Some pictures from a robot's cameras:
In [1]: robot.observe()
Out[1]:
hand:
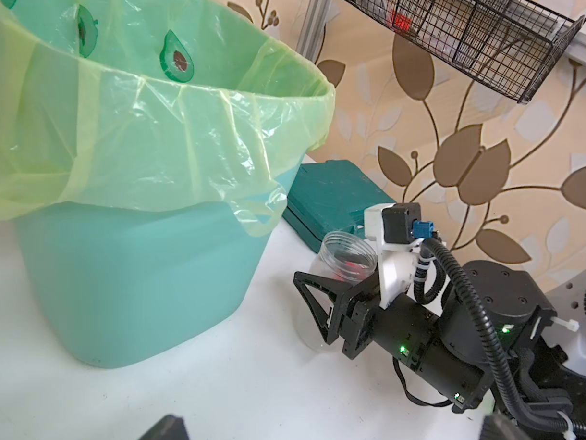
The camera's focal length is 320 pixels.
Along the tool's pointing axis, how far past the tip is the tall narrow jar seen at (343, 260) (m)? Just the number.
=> 0.255
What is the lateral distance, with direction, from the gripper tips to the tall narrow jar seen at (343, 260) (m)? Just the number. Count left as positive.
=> -0.010
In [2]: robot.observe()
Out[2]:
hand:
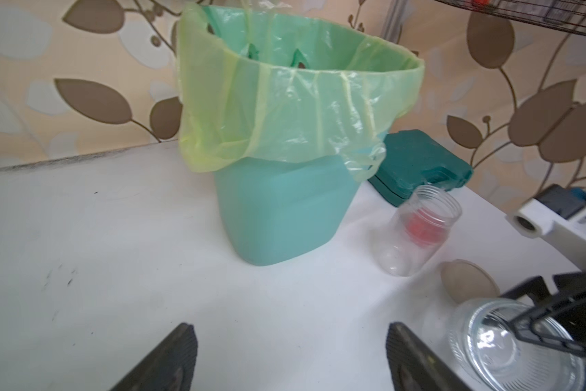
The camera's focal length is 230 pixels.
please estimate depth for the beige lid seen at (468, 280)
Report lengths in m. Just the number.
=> 0.367
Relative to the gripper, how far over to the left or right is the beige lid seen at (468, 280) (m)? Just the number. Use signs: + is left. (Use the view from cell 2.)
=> -0.284
